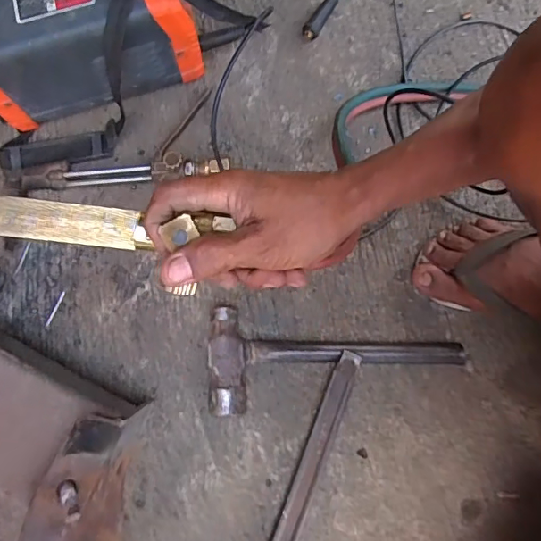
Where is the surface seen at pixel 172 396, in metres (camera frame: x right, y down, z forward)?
(-0.107, 0.126, 0.583)

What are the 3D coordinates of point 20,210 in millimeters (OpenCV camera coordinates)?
(-173, -44, 335)

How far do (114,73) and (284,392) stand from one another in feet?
1.28

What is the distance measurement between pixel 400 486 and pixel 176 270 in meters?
0.38

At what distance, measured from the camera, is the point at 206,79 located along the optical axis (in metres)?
0.62

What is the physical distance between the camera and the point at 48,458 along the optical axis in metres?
0.48

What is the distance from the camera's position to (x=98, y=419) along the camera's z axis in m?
0.46

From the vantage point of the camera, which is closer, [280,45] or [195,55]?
[195,55]

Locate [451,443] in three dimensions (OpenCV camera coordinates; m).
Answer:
(0.185, 0.166, 0.581)

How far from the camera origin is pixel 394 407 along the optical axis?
1.917ft

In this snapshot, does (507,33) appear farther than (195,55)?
Yes

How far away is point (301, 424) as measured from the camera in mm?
580

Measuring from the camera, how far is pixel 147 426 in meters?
0.57

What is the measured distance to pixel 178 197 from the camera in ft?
1.05

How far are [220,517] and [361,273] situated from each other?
28.5 centimetres

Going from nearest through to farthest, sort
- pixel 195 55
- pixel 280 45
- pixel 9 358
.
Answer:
pixel 9 358
pixel 195 55
pixel 280 45

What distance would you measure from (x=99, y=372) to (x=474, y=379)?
1.325 ft

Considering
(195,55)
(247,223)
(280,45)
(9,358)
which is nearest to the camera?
(247,223)

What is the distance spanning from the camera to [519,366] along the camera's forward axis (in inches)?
23.25

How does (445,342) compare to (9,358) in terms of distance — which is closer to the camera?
(9,358)

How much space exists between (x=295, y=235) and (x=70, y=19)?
13.26 inches

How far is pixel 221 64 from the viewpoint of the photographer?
0.61m

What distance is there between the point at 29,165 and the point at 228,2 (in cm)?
33.8
